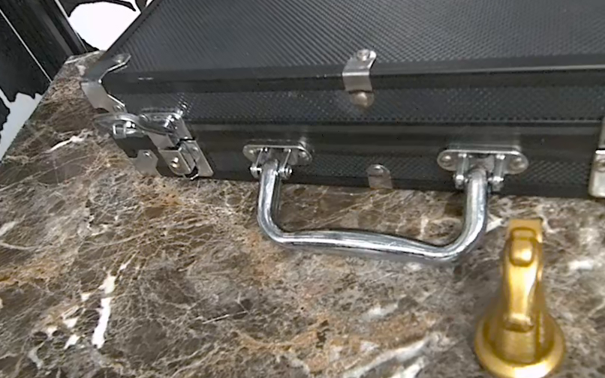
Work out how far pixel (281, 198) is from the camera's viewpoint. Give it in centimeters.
25.8 cm
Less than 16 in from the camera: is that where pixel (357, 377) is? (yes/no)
yes
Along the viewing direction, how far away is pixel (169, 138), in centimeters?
25.8 cm
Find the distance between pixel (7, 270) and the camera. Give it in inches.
11.2 in
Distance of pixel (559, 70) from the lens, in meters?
0.169 m
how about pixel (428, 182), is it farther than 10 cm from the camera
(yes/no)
yes
